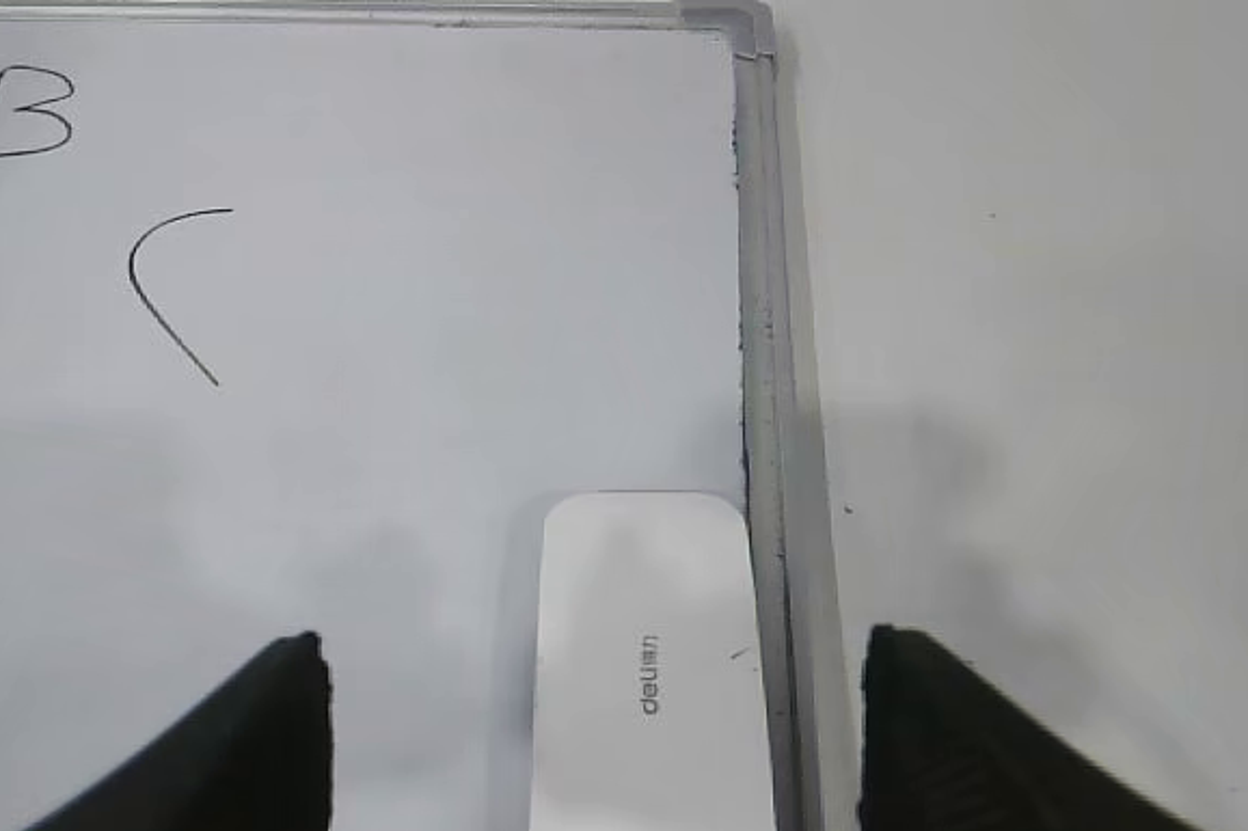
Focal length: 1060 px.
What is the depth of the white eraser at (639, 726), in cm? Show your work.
Actual span ~ 5.9 cm
Edge pixels: (534, 726), (765, 726)
Span in the image = 765 - 534 = 231 px
Depth = focal length * actual span / span in the image = 1060 * 5.9 / 231 = 27.1 cm
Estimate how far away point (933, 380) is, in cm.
38.4
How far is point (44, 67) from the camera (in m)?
0.49
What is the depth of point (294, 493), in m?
0.35
